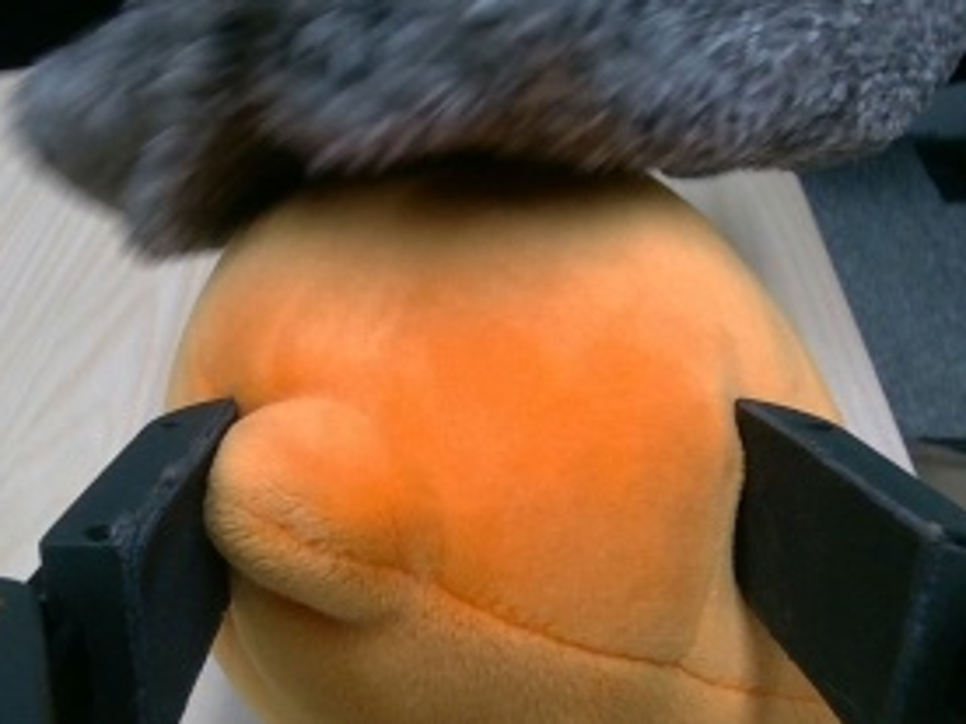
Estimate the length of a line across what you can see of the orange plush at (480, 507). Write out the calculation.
Real size: about 5.8 cm
Opposite edges: (215, 540), (739, 475)
Apparent size = sqrt((739 - 215)^2 + (540 - 475)^2) = 528 px
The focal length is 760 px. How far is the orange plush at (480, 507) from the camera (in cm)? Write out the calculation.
Depth = focal length * real size / apparent size = 760 * 5.8 / 528 = 8.3 cm
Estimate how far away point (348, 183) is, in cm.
9.4
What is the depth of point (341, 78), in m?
0.095
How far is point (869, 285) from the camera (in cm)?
112.2
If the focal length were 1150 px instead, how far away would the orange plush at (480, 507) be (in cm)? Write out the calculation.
Depth = focal length * real size / apparent size = 1150 * 5.8 / 528 = 12.6 cm
